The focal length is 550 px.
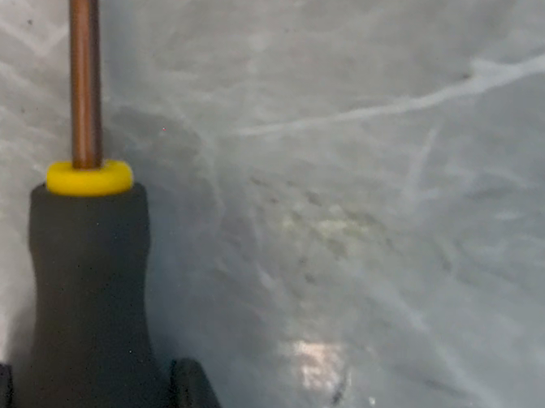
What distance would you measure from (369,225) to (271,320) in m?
0.023

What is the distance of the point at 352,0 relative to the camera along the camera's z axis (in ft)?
0.310

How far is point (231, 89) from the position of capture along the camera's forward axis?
0.094m

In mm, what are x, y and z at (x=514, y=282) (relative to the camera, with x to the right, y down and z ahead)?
(38, 11, 114)

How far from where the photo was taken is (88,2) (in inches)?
3.18

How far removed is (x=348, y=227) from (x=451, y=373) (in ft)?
0.100

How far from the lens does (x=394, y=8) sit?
0.096 meters

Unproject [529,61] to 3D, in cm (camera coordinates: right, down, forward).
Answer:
(4.1, -2.3, 10.4)

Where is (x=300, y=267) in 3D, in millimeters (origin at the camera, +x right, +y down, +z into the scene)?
(3, 10, 105)

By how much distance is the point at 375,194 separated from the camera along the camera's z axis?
104mm

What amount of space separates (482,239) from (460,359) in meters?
0.020

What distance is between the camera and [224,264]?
0.102 meters

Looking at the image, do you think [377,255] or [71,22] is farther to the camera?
[377,255]

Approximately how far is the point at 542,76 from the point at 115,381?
0.083 meters

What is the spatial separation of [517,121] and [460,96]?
0.010m

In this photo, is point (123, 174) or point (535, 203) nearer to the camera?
point (123, 174)

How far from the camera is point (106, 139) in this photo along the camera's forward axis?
91 millimetres

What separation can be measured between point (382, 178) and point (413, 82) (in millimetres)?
16

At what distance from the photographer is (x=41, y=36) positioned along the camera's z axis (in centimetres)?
8.4

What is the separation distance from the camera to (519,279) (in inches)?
4.48

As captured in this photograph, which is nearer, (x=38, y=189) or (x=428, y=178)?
(x=38, y=189)
